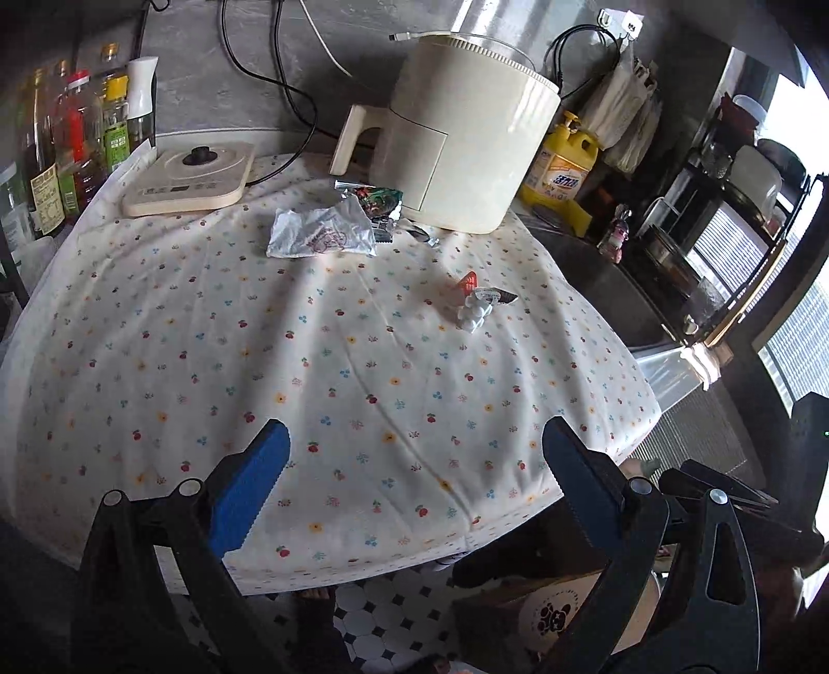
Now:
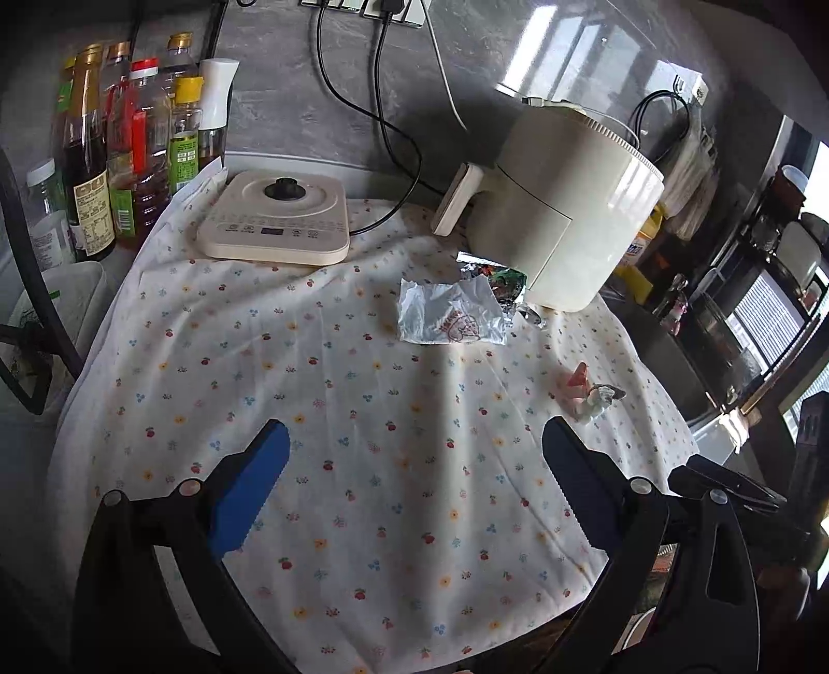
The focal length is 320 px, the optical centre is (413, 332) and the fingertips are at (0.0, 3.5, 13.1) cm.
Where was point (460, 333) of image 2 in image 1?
[324, 245]
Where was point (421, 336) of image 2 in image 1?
[287, 251]
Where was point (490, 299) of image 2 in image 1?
[361, 215]
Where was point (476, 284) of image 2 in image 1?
[349, 205]
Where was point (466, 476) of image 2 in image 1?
[304, 366]
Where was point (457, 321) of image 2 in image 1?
[324, 237]
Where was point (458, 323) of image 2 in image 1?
[325, 238]
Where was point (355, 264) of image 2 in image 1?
[245, 204]
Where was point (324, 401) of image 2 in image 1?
[193, 307]
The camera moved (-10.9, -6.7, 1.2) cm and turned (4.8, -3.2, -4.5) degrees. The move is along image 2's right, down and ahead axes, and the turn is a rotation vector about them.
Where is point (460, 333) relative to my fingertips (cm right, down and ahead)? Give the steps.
Same point in image 1: (324, 245)
Lens distortion: small
With the camera's turn undone = (324, 245) rotated by (-4.8, 3.2, 4.5) degrees = (350, 268)
Disparity in x = 350 − 460 = -110 px
Pixels from centre = 350 − 413 = -63 px
Depth = (focal length × move right − pixels from centre × move ahead) / disparity = (320 × (-10.9) − (-63) × 1.2) / (-110) = (-3488 − (-75.6)) / (-110) = -3412.4 / (-110) = 31.0 cm
Right of the camera = (x − centre x) × depth / focal length = (460 − 413) × 31.0 / 320 = 4.6 cm
Down from the camera = (y − centre y) × depth / focal length = (333 − 332) × 31.0 / 320 = 0.1 cm
Offset = (right, down, depth) − fingertips = (4.6, 0.1, 31.0) − (0.0, 3.5, 13.1) = (4.6, -3.4, 17.9) cm
Is that point where the fingertips would close? no
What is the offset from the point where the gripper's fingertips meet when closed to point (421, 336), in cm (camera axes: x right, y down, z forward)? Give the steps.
Same point in image 1: (287, 251)
Lens distortion: too large to triangulate
Depth ≈ 29.3 cm
Right of the camera = (x − centre x) × depth / focal length = (421 − 413) × 29.3 / 320 = 0.7 cm
Down from the camera = (y − centre y) × depth / focal length = (336 − 332) × 29.3 / 320 = 0.4 cm
Offset = (right, down, depth) − fingertips = (0.7, 0.4, 29.3) − (0.0, 3.5, 13.1) = (0.7, -3.1, 16.2) cm
Is that point where the fingertips would close? no
